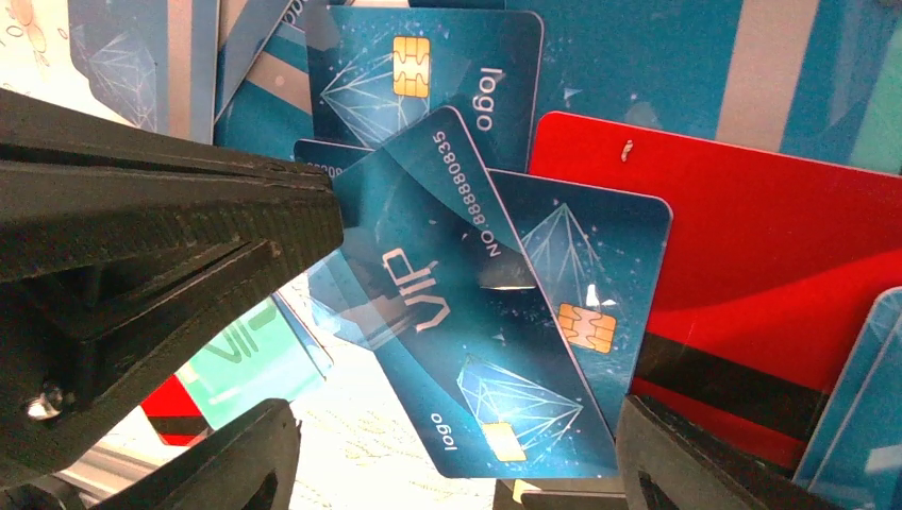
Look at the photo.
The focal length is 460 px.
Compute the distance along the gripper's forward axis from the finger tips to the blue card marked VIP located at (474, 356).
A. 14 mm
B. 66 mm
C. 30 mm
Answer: A
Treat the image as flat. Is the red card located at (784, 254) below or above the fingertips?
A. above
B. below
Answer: A
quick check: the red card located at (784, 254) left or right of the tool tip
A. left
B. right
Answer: B
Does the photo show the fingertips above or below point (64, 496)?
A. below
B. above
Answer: B
